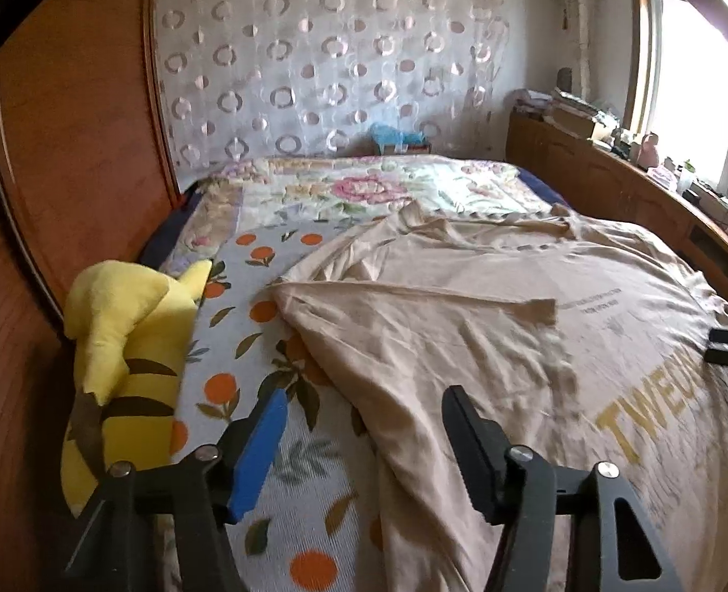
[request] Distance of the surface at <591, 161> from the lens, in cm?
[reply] 123.6 centimetres
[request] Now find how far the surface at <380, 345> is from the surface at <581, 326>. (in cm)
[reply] 16.0 centimetres
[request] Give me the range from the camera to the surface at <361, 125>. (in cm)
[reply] 172.5 centimetres
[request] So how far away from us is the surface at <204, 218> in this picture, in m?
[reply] 0.766 metres
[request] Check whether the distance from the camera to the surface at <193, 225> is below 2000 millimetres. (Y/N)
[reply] Y
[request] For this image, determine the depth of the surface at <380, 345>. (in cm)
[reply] 18.1 centimetres
